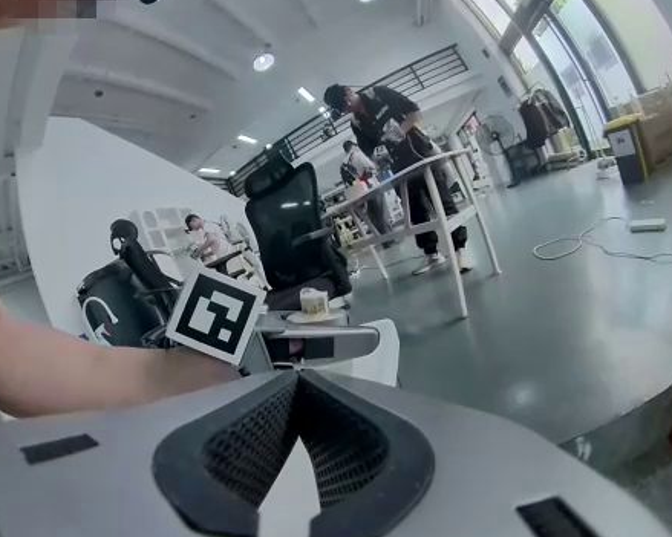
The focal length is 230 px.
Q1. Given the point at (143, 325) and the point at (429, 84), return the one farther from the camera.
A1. the point at (429, 84)

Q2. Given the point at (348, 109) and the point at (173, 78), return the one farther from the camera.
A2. the point at (173, 78)

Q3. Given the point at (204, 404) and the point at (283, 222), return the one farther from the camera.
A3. the point at (283, 222)

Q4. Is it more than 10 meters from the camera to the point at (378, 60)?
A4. no

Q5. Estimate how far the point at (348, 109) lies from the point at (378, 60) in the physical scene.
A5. 5.44 meters

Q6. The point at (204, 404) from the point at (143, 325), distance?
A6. 1.67 meters

